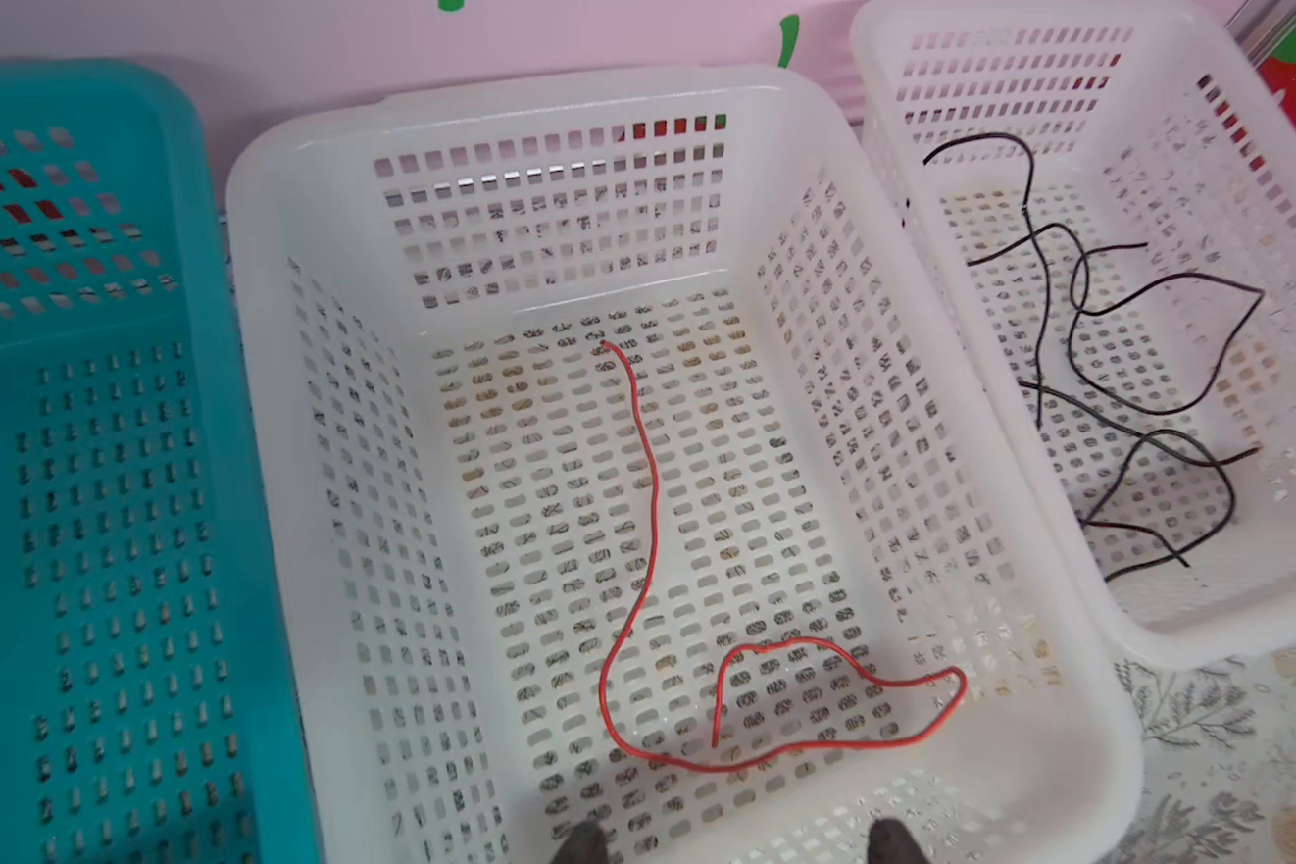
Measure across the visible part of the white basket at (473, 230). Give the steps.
Physical size ≈ 26.8 cm
Edge pixels: (287, 619), (1031, 492)
Size in the image = √((1031 − 287)² + (619 − 492)²) = 755 px
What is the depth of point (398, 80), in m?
0.35
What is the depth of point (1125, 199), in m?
0.47
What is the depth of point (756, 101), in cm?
32.5
